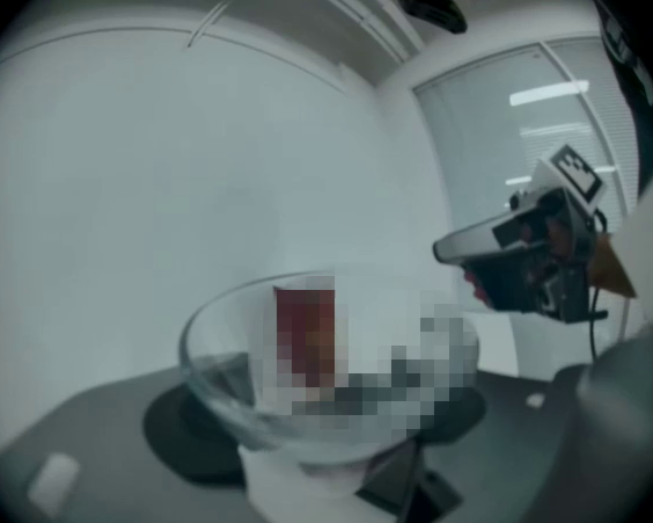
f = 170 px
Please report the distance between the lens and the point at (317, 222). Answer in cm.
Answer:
63.8 centimetres.
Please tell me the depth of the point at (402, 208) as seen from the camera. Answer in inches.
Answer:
43.4 inches.
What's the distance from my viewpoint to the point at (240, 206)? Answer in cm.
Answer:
46.0 centimetres.
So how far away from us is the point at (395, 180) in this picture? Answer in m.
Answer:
1.084 metres.
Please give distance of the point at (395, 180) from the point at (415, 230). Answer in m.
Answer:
0.360 metres.
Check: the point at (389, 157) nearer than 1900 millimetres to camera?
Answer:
Yep.
